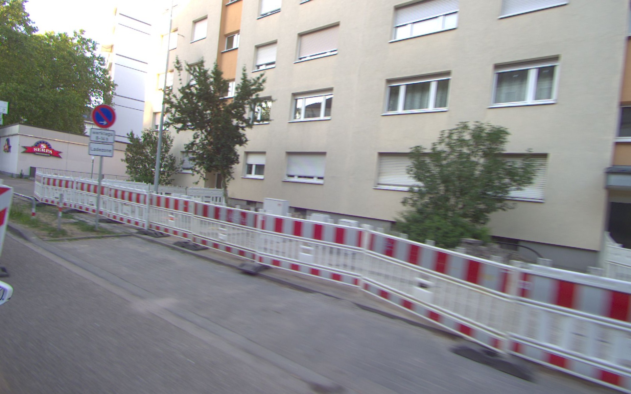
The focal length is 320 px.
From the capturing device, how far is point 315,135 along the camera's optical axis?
14.6 m

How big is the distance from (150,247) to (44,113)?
1555 inches

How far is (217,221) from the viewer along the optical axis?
6.76m

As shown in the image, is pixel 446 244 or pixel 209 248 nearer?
pixel 209 248

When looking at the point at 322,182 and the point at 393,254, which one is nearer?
the point at 393,254

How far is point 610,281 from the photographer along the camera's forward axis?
275 inches

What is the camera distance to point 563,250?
30.2ft

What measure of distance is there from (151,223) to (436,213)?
294 inches

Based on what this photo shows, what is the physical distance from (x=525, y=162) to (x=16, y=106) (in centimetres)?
4822

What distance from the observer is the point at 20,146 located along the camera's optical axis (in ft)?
88.7

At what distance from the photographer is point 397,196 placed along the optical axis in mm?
12152

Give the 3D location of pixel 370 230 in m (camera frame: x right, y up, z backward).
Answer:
(1.88, -0.83, -11.37)

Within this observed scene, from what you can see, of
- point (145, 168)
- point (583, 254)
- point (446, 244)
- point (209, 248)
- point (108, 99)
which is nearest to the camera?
point (209, 248)

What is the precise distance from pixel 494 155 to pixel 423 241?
3.04m

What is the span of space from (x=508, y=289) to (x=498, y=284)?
114 mm

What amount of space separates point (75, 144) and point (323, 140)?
27.5m

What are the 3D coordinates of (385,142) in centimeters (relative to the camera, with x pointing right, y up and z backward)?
(266, 236, -1256)

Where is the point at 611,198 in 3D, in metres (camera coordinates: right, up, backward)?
(8.29, 0.19, -9.13)

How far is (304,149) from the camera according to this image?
15.0 m

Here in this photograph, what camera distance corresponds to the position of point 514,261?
9247 millimetres

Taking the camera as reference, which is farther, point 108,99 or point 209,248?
point 108,99

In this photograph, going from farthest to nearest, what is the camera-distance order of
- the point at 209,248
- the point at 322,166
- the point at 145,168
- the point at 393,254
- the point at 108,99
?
1. the point at 108,99
2. the point at 145,168
3. the point at 322,166
4. the point at 209,248
5. the point at 393,254

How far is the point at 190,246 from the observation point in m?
7.22
